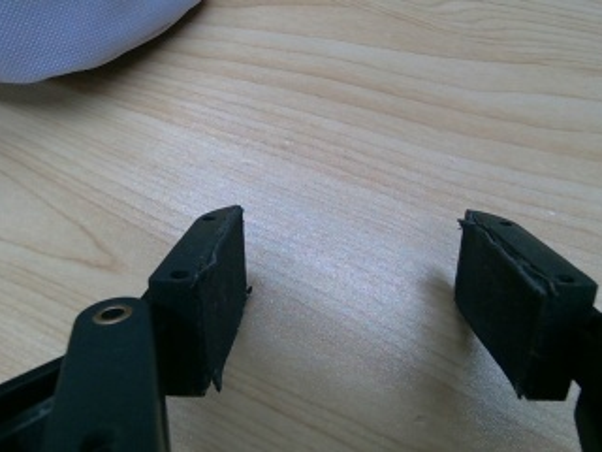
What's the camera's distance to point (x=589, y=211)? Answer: 118 mm from the camera.
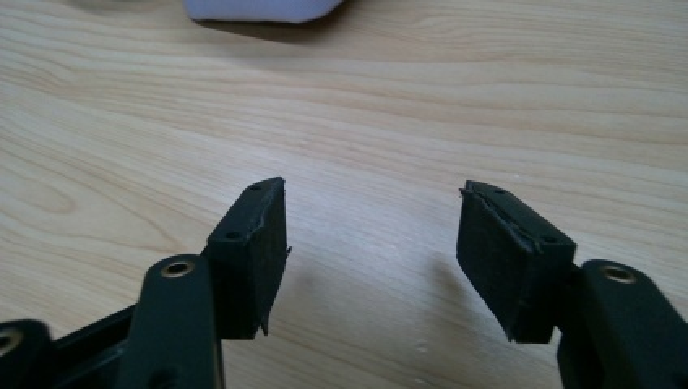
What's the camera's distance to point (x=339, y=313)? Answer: 108 mm from the camera.
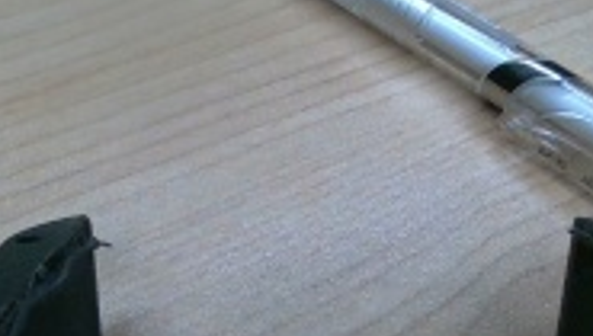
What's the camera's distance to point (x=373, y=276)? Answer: 112 mm from the camera.
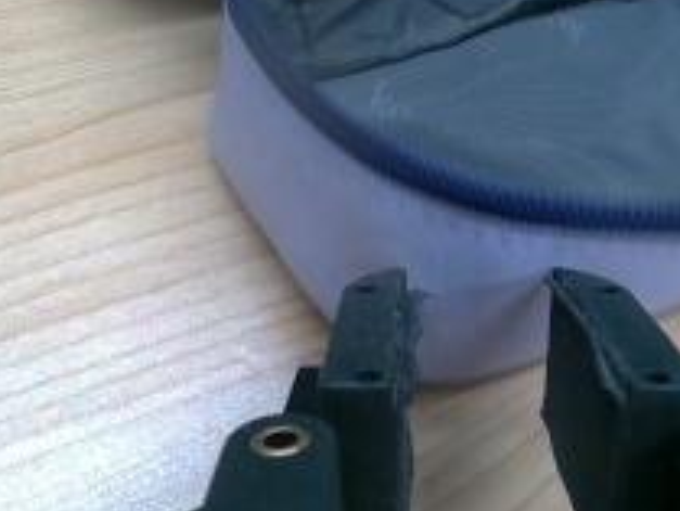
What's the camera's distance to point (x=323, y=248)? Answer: 118 mm from the camera.
